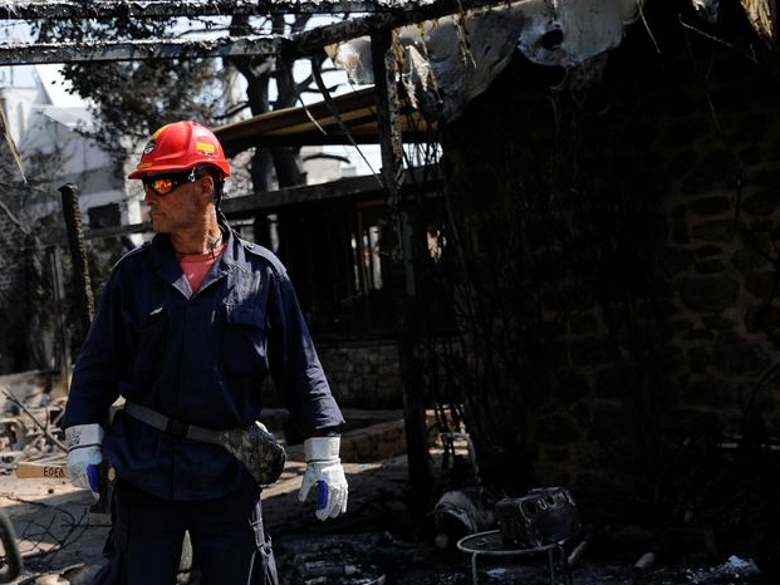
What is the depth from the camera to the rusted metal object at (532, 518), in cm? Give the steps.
Edges: (495, 518), (579, 518)
Physical size parallel to the image plane: about 36.7 cm
Size in pixels = 579 - 495 = 84 px
Focal length: about 1200 px
Depth = focal length * physical size / size in pixels = 1200 * 36.7 / 84 = 524.3 cm
